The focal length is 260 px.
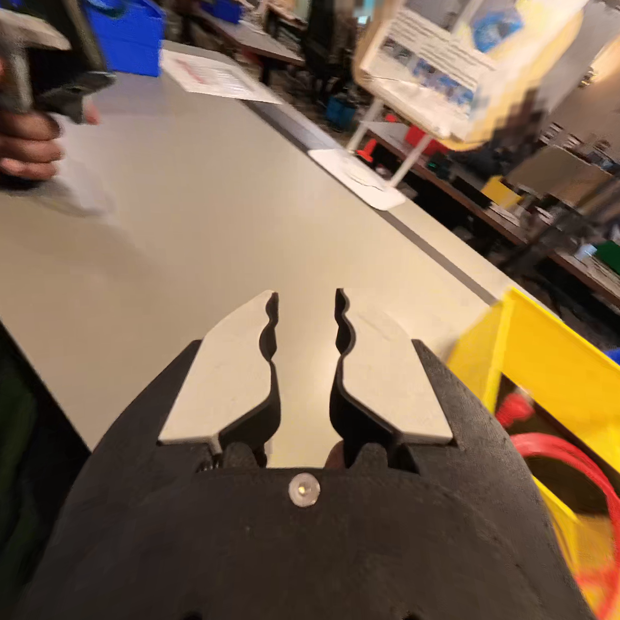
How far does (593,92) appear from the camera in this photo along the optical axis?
421.2 centimetres

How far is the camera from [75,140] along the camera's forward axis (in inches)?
13.63

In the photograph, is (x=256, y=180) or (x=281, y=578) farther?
(x=256, y=180)

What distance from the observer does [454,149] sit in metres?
0.529

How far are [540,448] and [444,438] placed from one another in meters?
0.264

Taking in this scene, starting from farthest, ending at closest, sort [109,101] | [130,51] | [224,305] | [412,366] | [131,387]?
[130,51] → [109,101] → [224,305] → [131,387] → [412,366]

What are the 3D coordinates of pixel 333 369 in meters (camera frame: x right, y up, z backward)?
(0.026, -0.066, -0.287)

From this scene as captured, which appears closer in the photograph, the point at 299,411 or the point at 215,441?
the point at 215,441

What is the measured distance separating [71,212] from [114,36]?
0.431 meters

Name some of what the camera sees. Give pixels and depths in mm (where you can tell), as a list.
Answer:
- yellow bin (553, 369): 348 mm
- red coil (570, 470)
- blue bin (127, 36): 473 mm

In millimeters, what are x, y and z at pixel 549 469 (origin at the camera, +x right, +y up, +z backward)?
(254, -169, -276)

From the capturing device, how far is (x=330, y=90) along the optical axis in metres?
3.865

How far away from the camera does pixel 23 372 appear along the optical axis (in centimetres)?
26.8

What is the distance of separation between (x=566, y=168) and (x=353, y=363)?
79.69 inches

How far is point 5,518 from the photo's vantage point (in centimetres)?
22.3

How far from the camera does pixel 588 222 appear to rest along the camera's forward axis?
1572 mm

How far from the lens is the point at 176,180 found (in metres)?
0.377

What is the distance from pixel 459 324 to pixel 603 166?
3.473m
